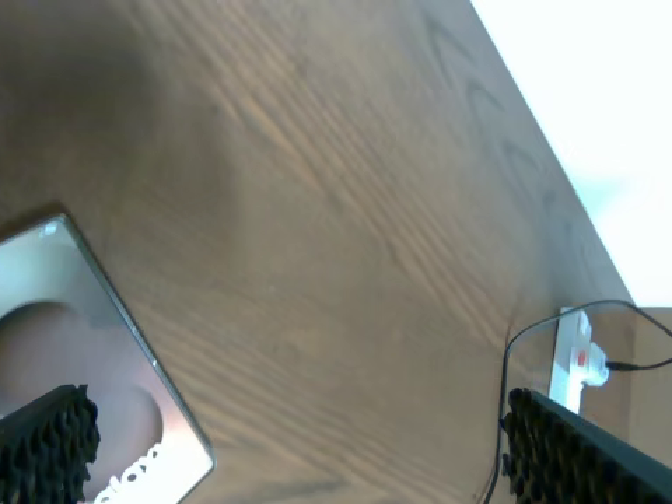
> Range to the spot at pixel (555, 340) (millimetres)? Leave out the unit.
678
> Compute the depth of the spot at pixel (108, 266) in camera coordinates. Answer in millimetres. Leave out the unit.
225
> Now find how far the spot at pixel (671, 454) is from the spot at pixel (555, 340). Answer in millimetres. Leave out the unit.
482
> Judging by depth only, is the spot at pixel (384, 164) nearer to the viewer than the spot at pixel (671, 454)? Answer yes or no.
Yes
